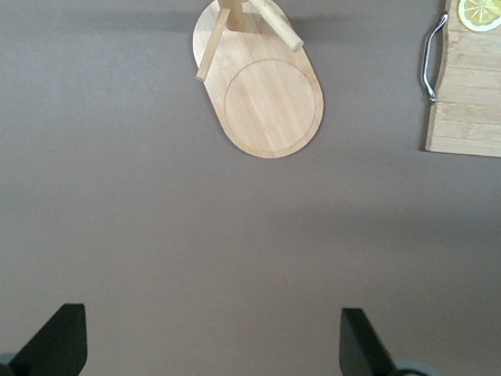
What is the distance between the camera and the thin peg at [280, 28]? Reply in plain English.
The camera is 11.6 in from the thin peg at [280, 28].
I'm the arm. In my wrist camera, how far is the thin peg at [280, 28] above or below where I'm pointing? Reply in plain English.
Target offset 5.7 in up.
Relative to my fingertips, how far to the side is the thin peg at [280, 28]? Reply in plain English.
Probably 1.5 in to the right.
